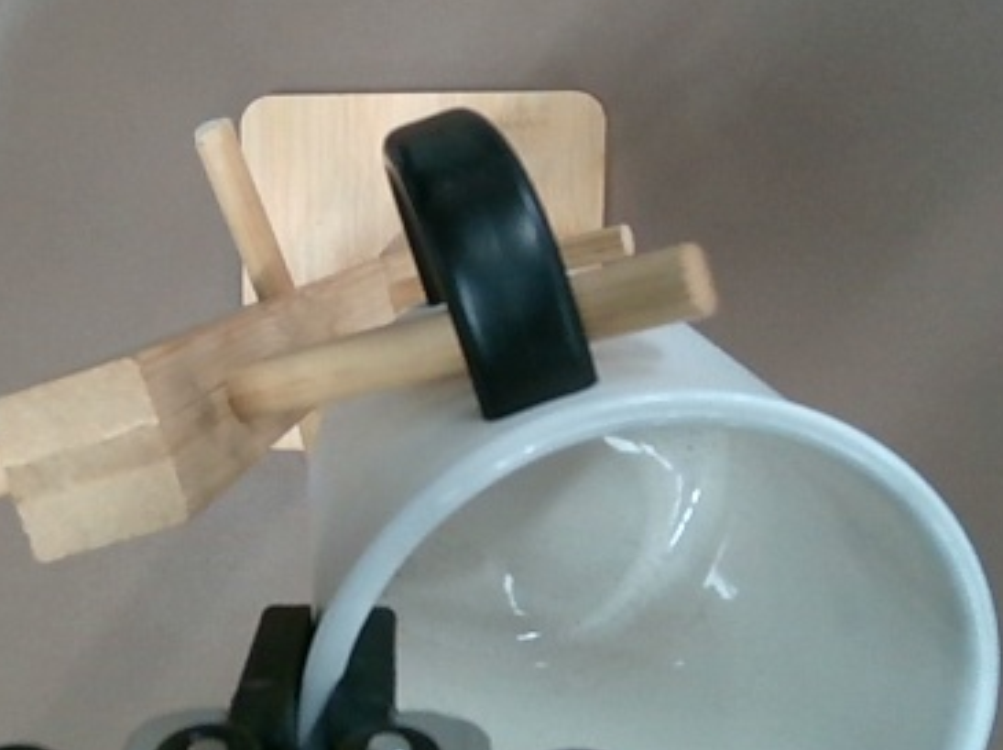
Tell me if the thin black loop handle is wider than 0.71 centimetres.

yes

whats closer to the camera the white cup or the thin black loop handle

the thin black loop handle

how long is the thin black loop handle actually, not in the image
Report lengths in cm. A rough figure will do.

4 centimetres

